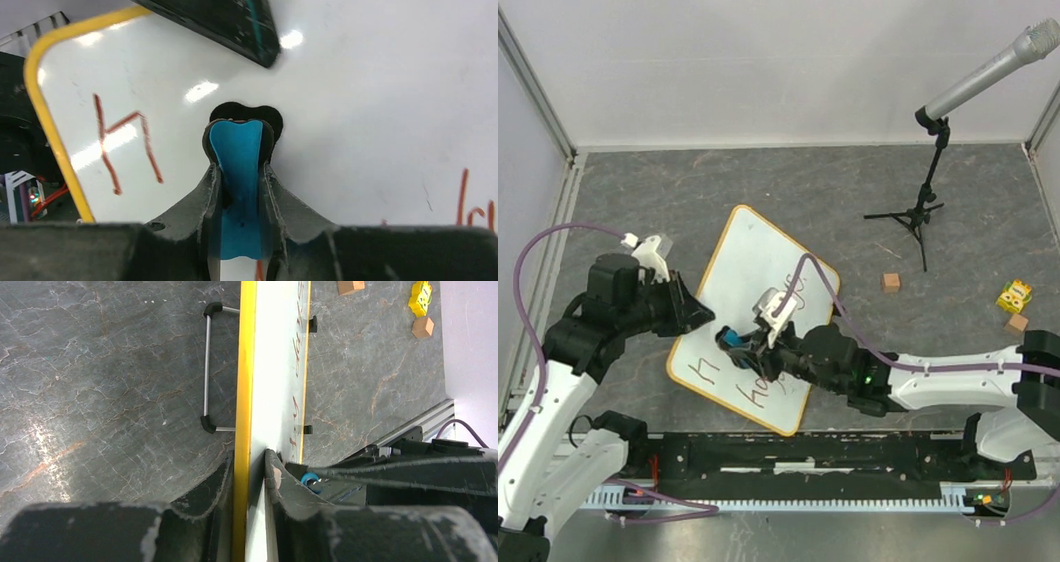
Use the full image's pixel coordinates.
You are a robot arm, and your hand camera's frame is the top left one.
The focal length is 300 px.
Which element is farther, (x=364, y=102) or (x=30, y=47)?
(x=30, y=47)

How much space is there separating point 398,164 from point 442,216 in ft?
0.155

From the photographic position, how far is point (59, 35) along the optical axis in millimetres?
146

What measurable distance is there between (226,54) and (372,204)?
0.121m

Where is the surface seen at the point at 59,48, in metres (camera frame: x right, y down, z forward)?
(-0.096, -0.046, 0.148)

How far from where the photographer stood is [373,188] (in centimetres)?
17.6

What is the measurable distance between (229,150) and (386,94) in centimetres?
9.6

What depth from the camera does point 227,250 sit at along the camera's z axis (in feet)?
0.436

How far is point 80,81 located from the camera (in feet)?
0.495

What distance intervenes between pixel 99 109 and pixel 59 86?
0.023 meters

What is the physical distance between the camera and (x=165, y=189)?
15.9cm

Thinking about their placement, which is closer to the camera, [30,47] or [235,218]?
[235,218]

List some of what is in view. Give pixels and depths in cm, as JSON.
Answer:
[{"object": "blue eraser", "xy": [239, 177], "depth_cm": 13.4}, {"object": "board", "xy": [382, 94], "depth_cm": 16.6}]

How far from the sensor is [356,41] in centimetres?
15.9

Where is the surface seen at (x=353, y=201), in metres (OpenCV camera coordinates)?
(0.061, 0.036, 0.175)

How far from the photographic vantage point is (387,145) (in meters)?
0.171

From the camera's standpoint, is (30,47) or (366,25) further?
(30,47)

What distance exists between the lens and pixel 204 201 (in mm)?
95
